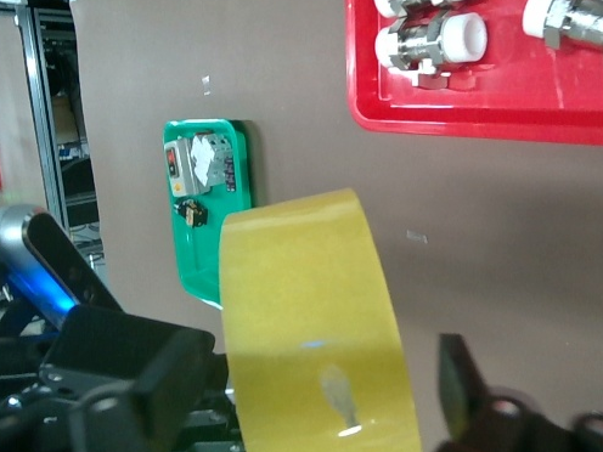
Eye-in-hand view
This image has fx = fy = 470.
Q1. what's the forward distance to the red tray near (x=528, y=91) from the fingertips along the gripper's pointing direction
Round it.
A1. 10 in ahead.

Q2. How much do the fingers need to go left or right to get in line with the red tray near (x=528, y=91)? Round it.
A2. Probably 6 in to the right.

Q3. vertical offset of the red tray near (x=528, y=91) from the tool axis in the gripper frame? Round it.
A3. Should be 4 in up.

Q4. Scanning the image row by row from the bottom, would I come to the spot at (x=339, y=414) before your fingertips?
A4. Yes.

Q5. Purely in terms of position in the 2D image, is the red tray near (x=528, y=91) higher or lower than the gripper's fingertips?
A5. In the 2D image, the red tray near (x=528, y=91) appears higher than the gripper's fingertips.

